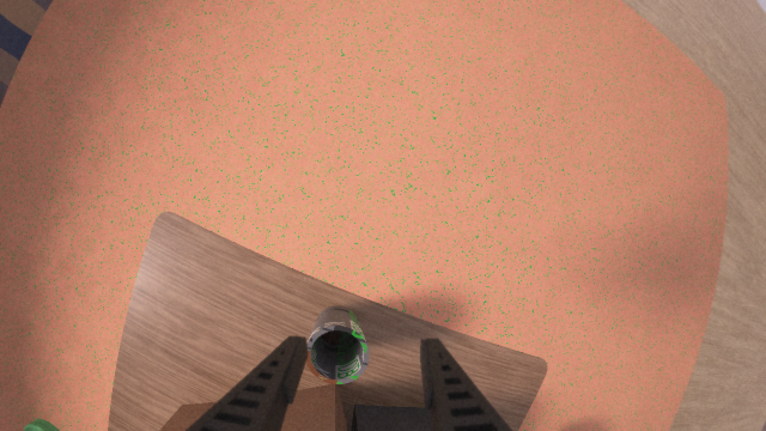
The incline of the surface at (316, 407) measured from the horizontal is 90 degrees.
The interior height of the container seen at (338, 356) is 0.063 m.
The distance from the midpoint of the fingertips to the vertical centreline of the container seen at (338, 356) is 0.035 m.
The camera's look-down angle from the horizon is 82 degrees.
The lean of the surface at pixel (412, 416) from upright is 0 degrees.
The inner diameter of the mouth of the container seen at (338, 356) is 0.032 m.
